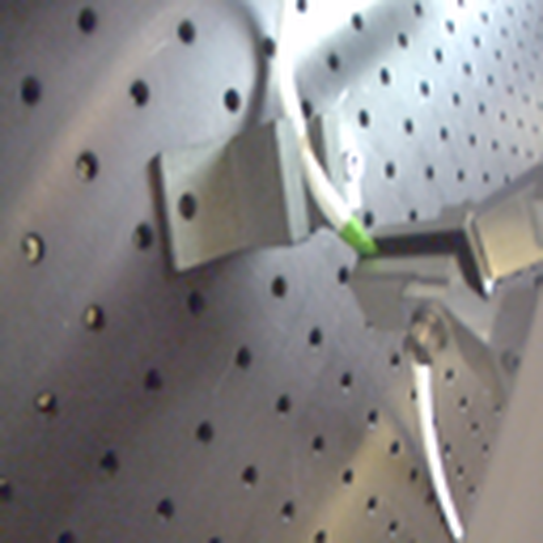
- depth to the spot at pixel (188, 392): 5.9 inches
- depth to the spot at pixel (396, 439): 8.7 inches
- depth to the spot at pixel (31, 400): 4.6 inches
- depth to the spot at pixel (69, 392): 4.9 inches
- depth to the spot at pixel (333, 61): 7.5 inches
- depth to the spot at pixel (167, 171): 5.5 inches
